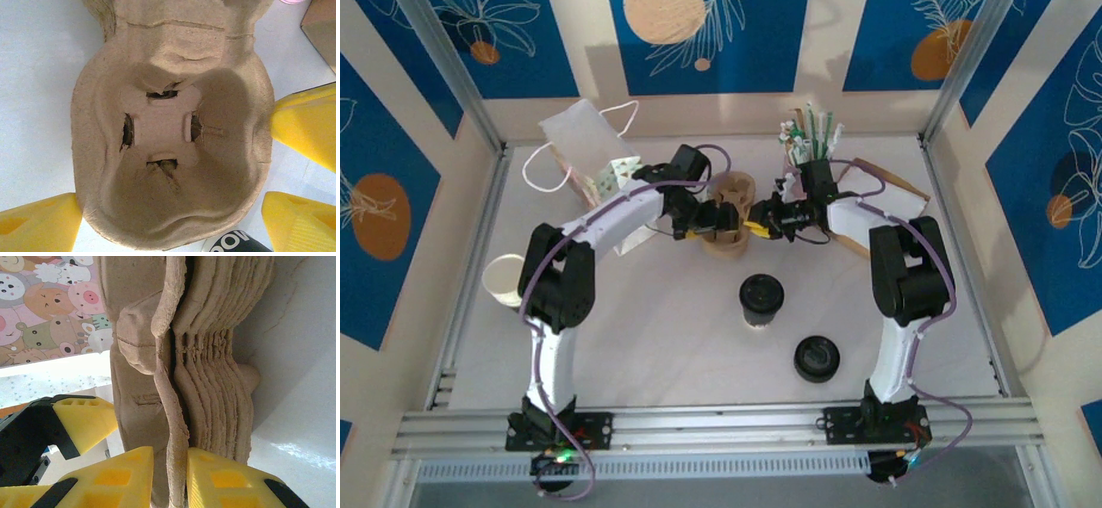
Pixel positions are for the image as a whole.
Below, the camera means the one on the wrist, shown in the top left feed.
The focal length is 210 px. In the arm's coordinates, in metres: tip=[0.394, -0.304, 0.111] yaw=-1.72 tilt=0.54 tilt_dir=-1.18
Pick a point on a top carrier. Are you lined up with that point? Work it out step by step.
Top carrier: pixel (163, 131)
Going straight down, the gripper lands at: (122, 151)
Offset right in the picture ≈ 0.018 m
Offset up in the picture ≈ 0.022 m
Picture right, in the arm's axes = (cos(yaw), sin(yaw)) = (cos(-1.72), sin(-1.72)) = (-0.149, -0.989)
Picture up, in the arm's axes = (-sin(yaw), cos(yaw)) = (0.989, -0.149)
Move = offset right * picture right + offset up * picture up = 0.018 * (-0.149, -0.989) + 0.022 * (0.989, -0.149) = (0.019, -0.021) m
Goal = tip + move = (0.394, -0.304) + (0.019, -0.021) = (0.413, -0.325) m
Length of the move = sqrt(0.019^2 + (-0.021)^2) = 0.028 m
Lined up (within 0.02 m)? 0.028 >= 0.02, so no
